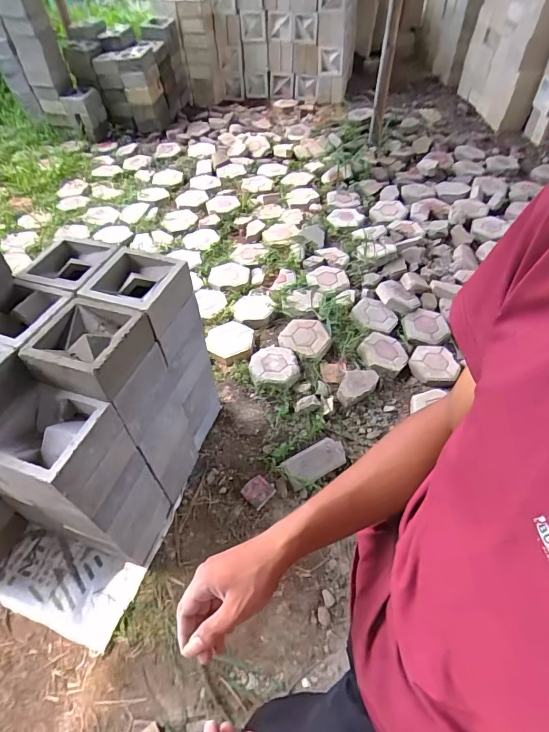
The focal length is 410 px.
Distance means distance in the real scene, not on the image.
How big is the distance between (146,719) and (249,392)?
1.001 m

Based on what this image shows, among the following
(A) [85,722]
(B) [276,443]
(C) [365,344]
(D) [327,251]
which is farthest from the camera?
(D) [327,251]

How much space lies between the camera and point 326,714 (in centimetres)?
54.8

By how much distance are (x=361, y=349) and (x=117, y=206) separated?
1.697 meters

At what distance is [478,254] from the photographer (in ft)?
7.608

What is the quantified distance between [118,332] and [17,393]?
0.246 m

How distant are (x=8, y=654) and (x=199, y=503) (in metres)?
0.632

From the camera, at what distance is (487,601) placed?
265 millimetres

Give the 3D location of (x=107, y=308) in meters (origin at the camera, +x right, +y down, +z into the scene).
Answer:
(-0.389, -0.133, 0.965)

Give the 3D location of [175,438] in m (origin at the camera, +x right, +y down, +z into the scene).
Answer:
(-0.307, 0.227, 1.286)

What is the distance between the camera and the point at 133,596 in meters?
1.186

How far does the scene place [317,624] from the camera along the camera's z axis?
3.940 feet

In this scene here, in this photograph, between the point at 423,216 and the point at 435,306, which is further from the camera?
the point at 423,216

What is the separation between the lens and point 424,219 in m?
2.595

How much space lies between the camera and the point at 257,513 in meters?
1.348

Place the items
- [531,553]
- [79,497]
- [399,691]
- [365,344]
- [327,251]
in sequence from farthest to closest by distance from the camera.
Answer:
[327,251] > [365,344] > [79,497] > [399,691] > [531,553]

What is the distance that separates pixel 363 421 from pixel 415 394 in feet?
0.877

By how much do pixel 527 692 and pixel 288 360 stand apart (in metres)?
1.463

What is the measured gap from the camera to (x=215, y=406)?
61.78 inches

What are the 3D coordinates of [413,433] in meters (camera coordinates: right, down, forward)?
(0.150, 0.073, 0.447)

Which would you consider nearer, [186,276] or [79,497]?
[79,497]

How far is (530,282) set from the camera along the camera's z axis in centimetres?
24.8

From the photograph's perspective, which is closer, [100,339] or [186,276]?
[100,339]
